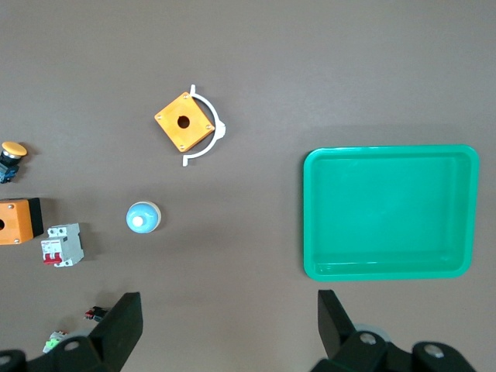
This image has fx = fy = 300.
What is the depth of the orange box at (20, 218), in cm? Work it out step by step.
Actual span ~ 8.0 cm
Edge pixels: (19, 199), (22, 242)
Span in the image = sqrt((22 - 19)**2 + (242 - 199)**2) = 43 px
Depth = focal length * actual span / span in the image = 300 * 8.0 / 43 = 55.8 cm
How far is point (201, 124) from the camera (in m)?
0.514
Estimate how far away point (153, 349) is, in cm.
64.2
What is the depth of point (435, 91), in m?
0.566
